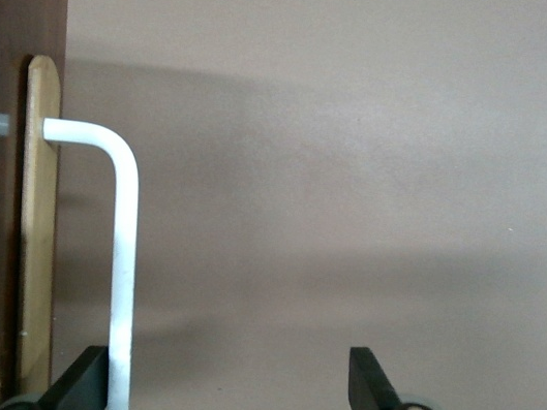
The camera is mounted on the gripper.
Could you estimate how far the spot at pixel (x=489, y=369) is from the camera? approximately 13.3in
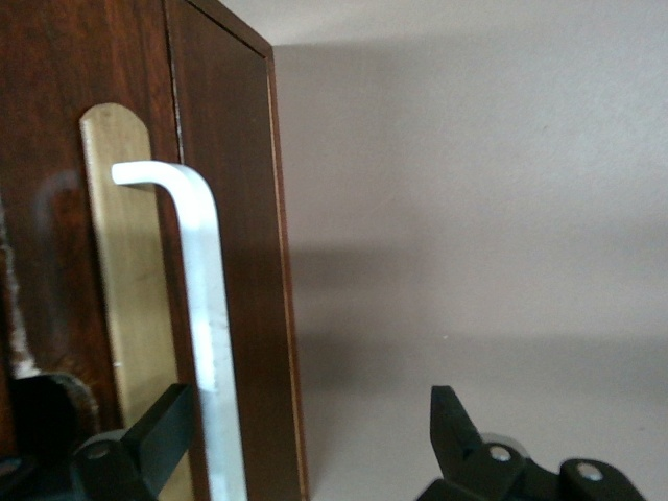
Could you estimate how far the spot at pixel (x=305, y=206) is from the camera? approximately 11.3in
